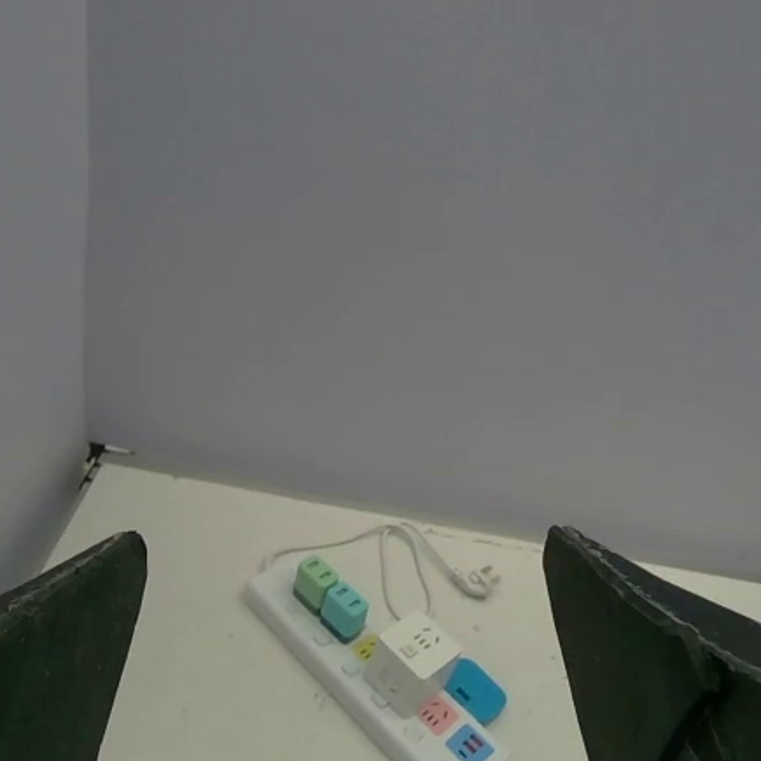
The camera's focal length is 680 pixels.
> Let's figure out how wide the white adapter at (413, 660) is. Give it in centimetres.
8.0 cm
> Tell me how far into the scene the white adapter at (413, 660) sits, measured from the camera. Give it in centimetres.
59.9 cm
